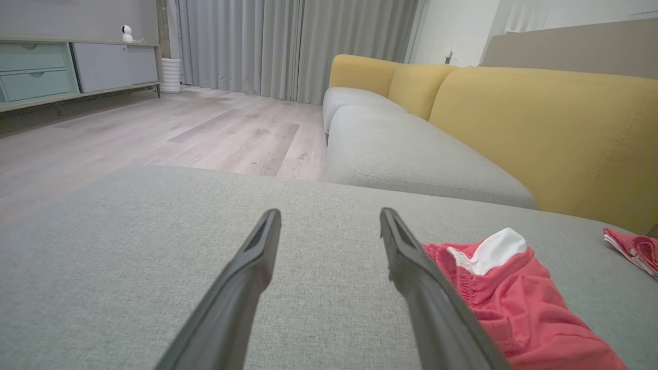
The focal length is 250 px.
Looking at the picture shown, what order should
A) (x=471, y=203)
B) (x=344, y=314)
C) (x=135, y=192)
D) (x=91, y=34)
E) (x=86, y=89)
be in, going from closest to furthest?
(x=344, y=314) < (x=135, y=192) < (x=471, y=203) < (x=86, y=89) < (x=91, y=34)

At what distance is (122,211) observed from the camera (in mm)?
304

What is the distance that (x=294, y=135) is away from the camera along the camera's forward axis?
2008 millimetres

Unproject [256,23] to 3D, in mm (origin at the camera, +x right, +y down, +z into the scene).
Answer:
(-918, -2199, 3137)

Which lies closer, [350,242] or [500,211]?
[350,242]

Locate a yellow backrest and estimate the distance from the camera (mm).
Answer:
(540, 129), 761 mm

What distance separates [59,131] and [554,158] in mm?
2397

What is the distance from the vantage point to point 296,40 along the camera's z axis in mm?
3226

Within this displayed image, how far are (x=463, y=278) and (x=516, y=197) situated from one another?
0.59 meters

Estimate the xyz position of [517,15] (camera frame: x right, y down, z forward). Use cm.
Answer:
(117.4, -112.6, 148.9)

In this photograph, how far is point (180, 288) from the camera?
217 millimetres

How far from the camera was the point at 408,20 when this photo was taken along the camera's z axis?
3.15 m

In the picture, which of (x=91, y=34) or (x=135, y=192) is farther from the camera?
(x=91, y=34)

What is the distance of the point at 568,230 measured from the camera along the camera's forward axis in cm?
41.8

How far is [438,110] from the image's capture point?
4.884 ft

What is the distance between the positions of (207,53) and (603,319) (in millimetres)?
4122

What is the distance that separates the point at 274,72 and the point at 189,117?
5.697 ft

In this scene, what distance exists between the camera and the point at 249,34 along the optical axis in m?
3.19
